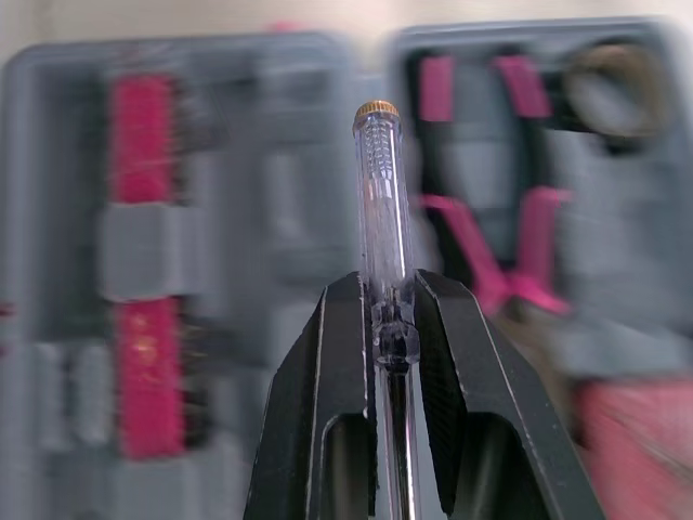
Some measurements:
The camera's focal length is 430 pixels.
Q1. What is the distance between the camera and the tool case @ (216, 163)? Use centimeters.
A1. 14.2 cm

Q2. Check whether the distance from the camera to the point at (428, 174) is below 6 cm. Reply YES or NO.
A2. NO

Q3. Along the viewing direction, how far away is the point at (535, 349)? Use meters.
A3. 0.136 m

